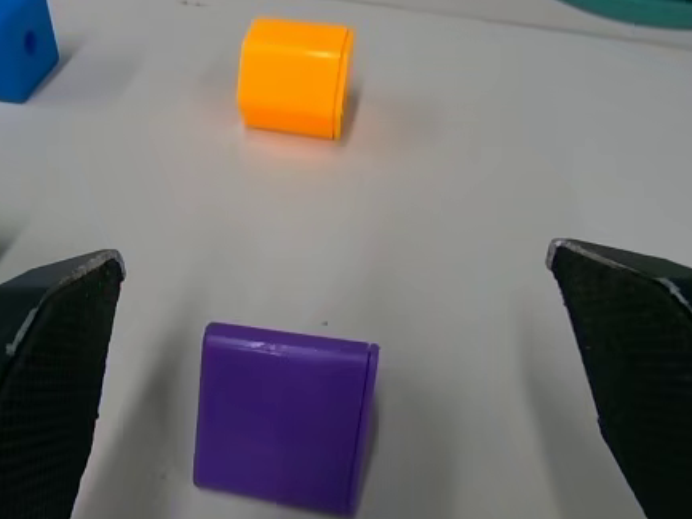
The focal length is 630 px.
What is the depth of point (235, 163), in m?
0.18
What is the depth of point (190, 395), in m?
0.12
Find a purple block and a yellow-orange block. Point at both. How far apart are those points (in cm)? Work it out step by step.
Purple block: pixel (285, 398), depth ≈ 10.5 cm
Yellow-orange block: pixel (296, 63), depth ≈ 17.6 cm
Difference across the image ≈ 7.4 cm
Depth difference = 17.6 - 10.5 = 7.1 cm
Distance = sqrt(difference across the image^2 + depth difference^2) = sqrt(7.4^2 + 7.1^2) = 10.3 cm
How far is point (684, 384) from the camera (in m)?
0.07
